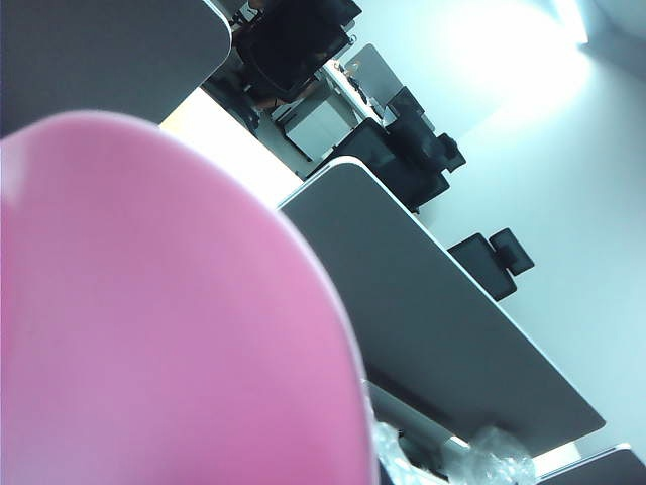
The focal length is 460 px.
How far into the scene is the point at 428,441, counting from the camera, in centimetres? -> ~111 centimeters
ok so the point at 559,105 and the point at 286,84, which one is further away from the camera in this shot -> The point at 559,105
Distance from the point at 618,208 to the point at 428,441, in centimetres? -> ~242 centimeters
